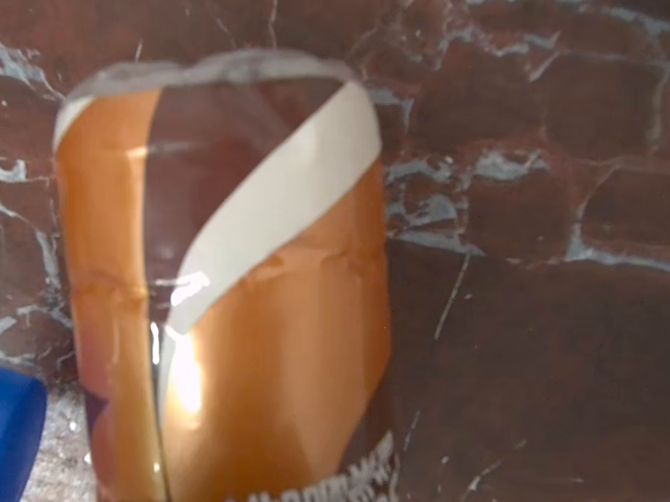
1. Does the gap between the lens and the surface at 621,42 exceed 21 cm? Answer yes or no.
No.
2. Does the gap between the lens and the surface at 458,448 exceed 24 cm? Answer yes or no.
No.
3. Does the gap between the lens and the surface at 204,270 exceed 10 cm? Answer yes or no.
No.
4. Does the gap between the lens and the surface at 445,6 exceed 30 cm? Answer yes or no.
No.
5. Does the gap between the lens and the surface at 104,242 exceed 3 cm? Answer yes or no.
Yes.
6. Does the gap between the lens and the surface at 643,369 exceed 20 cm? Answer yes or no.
No.
